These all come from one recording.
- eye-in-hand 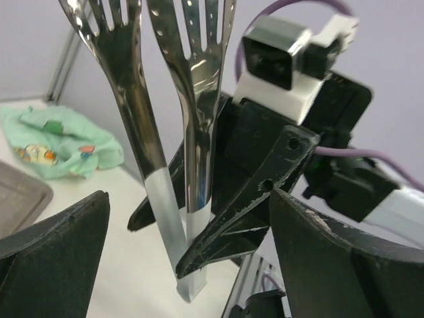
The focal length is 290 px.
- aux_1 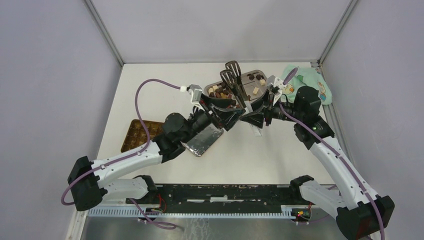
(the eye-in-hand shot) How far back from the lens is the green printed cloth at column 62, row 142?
Looks like 64 centimeters.

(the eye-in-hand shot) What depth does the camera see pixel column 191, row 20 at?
It's roughly 10 centimeters from the lens.

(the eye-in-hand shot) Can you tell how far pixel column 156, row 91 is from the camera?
It's about 75 centimeters away.

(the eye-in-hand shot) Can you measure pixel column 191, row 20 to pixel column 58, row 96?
roughly 87 centimeters

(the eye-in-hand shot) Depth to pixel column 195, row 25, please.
I'd estimate 10 centimeters.

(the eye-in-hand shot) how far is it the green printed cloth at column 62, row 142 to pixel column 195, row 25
Straight line: 63 centimeters.

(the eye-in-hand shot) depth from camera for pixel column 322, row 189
Around 29 centimeters.

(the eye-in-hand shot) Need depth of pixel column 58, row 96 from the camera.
I'd say 83 centimeters.

